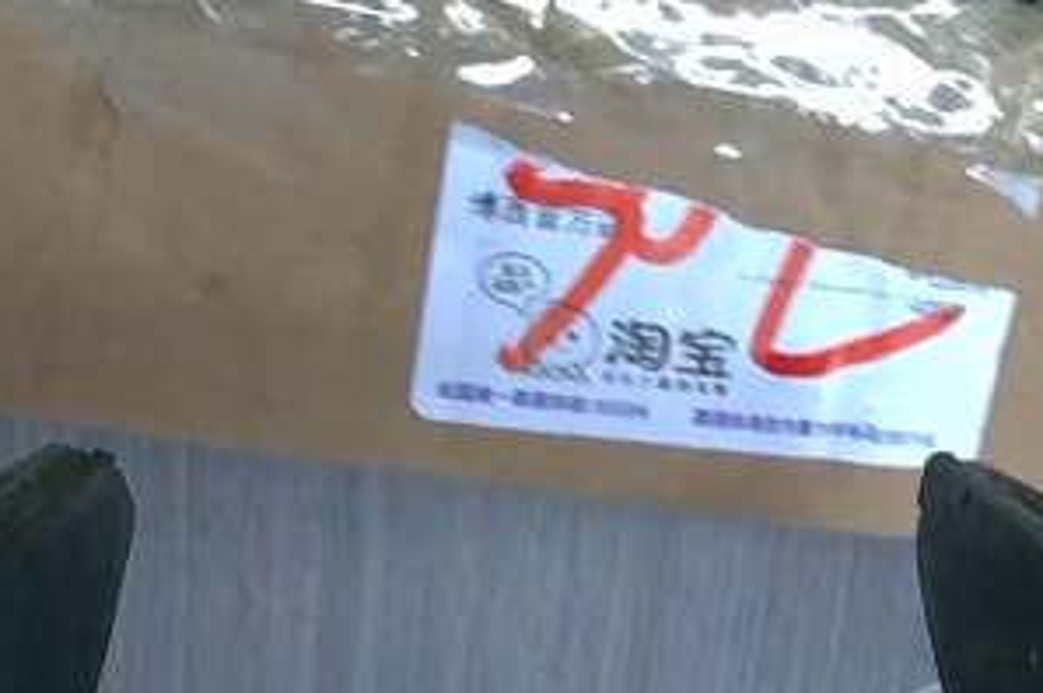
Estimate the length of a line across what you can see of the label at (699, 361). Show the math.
Real size ≈ 2.9 cm
Edges: (679, 446), (733, 221)
Size in the image = √((733 − 679)² + (446 − 221)²) = 231 px
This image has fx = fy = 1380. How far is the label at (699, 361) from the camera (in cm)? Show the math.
Distance = focal length × real size / size in the image = 1380 × 2.9 / 231 = 17.3 cm
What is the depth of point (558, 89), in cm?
15.8
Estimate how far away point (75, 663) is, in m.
0.133
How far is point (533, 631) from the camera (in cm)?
28.5
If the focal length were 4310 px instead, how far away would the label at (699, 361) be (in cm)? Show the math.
Distance = focal length × real size / size in the image = 4310 × 2.9 / 231 = 54.1 cm
